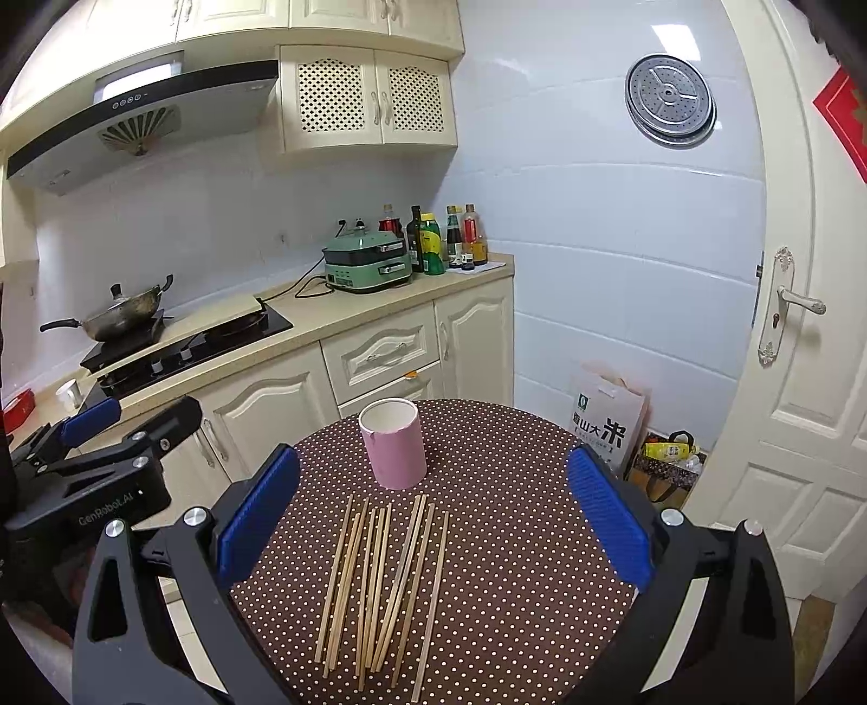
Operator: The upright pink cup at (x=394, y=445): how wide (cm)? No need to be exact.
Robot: 7 centimetres
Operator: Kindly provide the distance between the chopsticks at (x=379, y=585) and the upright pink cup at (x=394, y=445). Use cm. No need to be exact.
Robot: 17 centimetres
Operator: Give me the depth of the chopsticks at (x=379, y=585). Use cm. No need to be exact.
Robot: 30 centimetres
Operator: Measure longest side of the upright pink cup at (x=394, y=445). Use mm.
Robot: 130 millimetres
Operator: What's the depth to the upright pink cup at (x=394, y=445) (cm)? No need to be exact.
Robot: 40 centimetres
